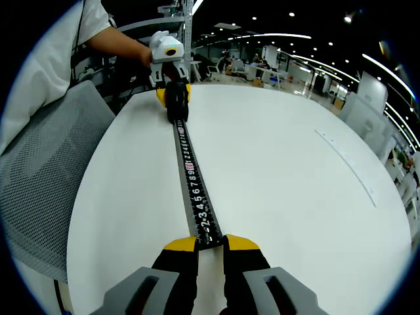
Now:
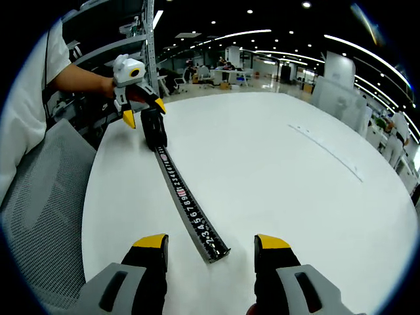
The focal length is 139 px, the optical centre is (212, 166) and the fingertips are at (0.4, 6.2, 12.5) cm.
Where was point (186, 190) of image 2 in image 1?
[194, 165]
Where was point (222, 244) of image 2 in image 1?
[218, 231]
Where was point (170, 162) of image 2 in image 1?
[186, 135]
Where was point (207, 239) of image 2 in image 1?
[202, 221]
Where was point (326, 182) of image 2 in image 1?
[341, 195]
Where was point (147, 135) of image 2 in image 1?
[169, 107]
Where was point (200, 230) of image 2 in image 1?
[198, 209]
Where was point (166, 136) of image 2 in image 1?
[188, 111]
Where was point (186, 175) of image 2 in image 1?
[199, 152]
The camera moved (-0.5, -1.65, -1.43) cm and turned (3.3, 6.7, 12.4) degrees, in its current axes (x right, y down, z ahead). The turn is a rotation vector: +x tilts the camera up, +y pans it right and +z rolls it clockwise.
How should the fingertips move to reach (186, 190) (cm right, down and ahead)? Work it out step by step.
In image 1: (194, 165)
Lens distortion: small
Corrected for the turn = (194, 165) rotated by (-3.3, -6.7, -12.4) degrees = (178, 179)
Parallax in y = 179 − 190 = -11 px
Pixels from centre = 179 − 166 = 13 px
Depth = (focal length × move down − pixels from centre × move ahead) / parallax = (139 × (-1.65) − 13 × (-1.43)) / (-11) = (-229.35 − (-18.59)) / (-11) = -210.76 / (-11) = 19.2 cm
Right of the camera ≈ -3.7 cm
Down from the camera ≈ 3.4 cm
Offset = (right, down, depth) − fingertips = (-3.7, 3.4, 19.2) − (0.4, 6.2, 12.5) = (-4.1, -2.8, 6.7) cm
Would closing now pinch that exact spot? no
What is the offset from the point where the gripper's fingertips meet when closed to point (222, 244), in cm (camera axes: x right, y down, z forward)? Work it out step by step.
In image 1: (218, 231)
Lens distortion: too large to triangulate
Estimated depth ≈ 13.2 cm
Right of the camera ≈ 1.1 cm
Down from the camera ≈ 8.4 cm
Offset = (right, down, depth) − fingertips = (1.1, 8.4, 13.2) − (0.4, 6.2, 12.5) = (0.7, 2.2, 0.7) cm
Would closing now pinch that exact spot? no
